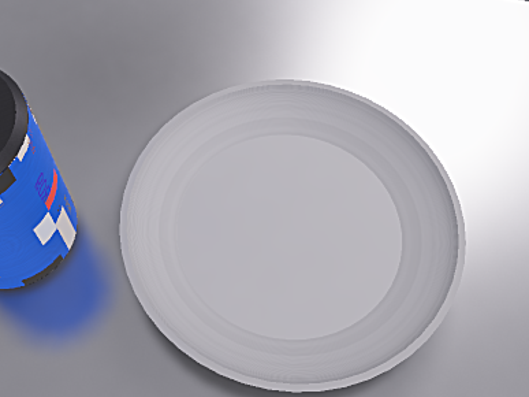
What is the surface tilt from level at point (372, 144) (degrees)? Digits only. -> 27
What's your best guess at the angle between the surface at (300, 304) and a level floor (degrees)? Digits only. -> 0
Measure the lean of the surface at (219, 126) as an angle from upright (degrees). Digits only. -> 62
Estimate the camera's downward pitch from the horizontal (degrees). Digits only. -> 62
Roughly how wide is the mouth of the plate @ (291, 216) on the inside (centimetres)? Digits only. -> 18
